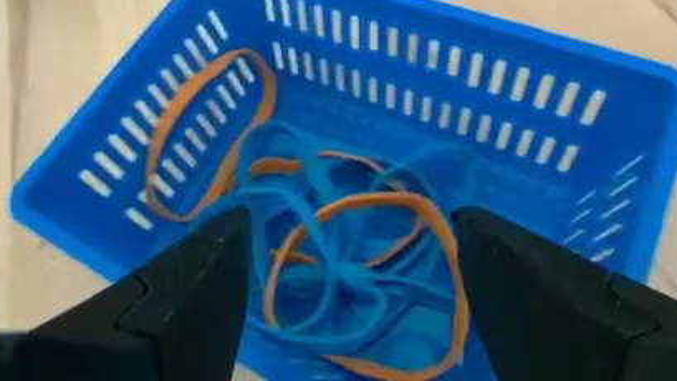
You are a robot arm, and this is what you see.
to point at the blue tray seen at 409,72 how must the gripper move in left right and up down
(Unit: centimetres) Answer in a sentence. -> To line the gripper up with the blue tray seen at 409,72, it should move 2.4 centimeters right and 1.5 centimeters up.
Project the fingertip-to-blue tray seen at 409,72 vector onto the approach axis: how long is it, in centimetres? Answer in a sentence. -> For the fingertips to be even with the blue tray seen at 409,72, the arm must advance 8.4 centimeters.
